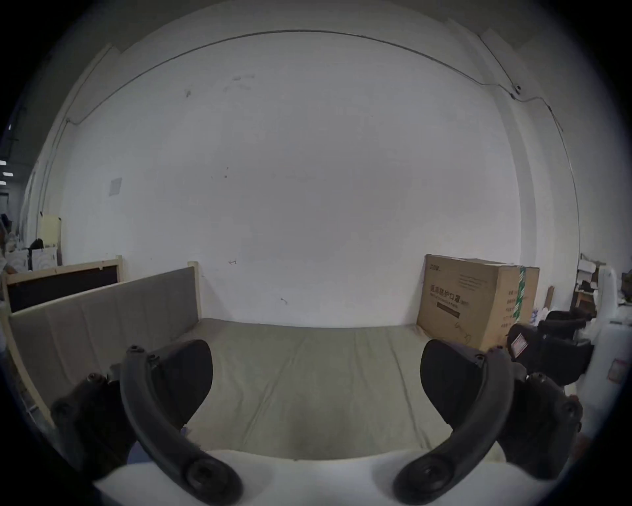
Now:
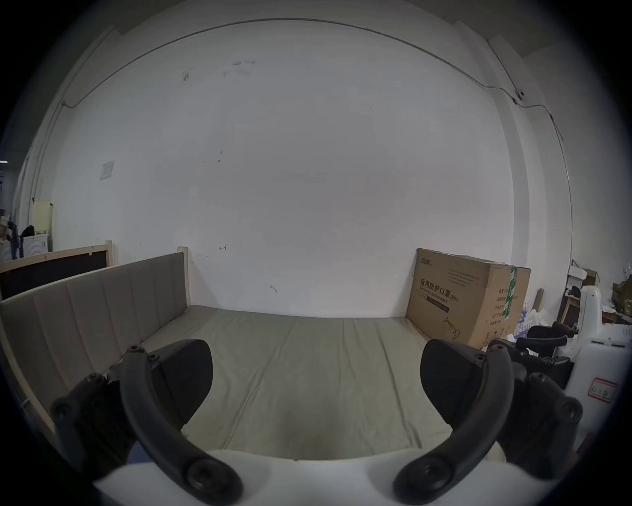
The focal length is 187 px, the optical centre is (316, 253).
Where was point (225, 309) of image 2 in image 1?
[237, 321]
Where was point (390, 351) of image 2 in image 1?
[401, 358]
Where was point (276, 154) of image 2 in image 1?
[282, 168]
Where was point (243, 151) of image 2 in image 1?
[250, 166]
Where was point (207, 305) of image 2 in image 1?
[219, 317]
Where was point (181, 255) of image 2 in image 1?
[191, 269]
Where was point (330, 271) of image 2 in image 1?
[340, 282]
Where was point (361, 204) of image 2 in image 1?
[367, 213]
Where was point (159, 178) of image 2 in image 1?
[168, 194]
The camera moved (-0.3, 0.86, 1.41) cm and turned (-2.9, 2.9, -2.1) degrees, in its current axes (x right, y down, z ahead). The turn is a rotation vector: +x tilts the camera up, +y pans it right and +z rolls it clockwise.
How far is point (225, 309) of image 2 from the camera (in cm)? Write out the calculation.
Same point in image 1: (237, 321)
Lens distortion: too large to triangulate
Depth by eye ≈ 108.6 cm
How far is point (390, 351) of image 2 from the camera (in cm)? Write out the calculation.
Same point in image 1: (401, 358)
Lens distortion: too large to triangulate
Depth by eye ≈ 78.2 cm
